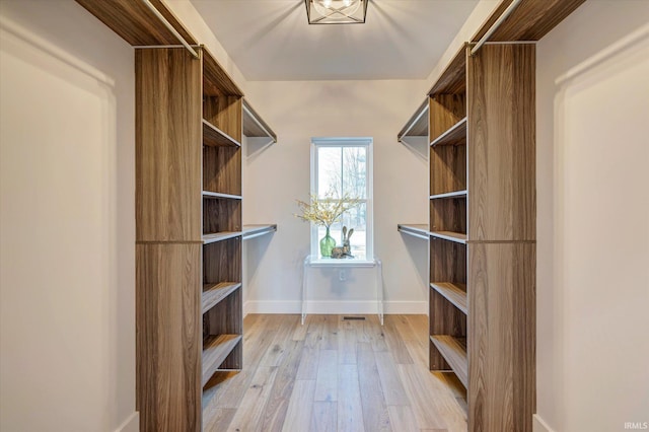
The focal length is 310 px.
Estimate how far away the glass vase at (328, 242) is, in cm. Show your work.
Edges: (328, 226), (323, 257)
Physical span: about 34.7 cm
Span in pixels = sqrt((328 - 323)^2 + (257 - 226)^2) = 31 px
Depth = focal length * physical span / span in pixels = 310 * 34.7 / 31 = 347.0 cm
